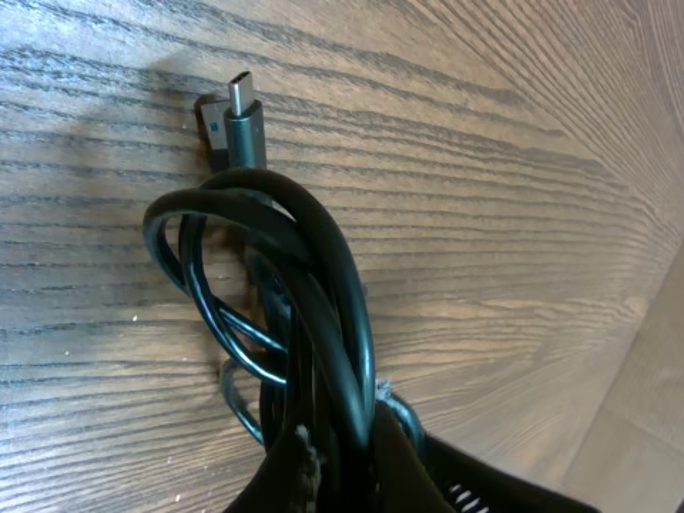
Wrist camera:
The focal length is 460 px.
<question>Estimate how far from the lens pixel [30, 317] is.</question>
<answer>About 11.9 centimeters.</answer>
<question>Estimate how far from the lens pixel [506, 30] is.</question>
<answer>About 20.9 centimeters.</answer>
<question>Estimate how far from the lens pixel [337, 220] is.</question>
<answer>About 18.2 centimeters.</answer>
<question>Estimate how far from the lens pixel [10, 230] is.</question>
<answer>About 10.9 centimeters.</answer>
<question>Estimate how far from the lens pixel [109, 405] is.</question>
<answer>About 14.5 centimeters.</answer>
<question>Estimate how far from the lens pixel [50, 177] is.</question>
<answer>About 11.0 centimeters.</answer>
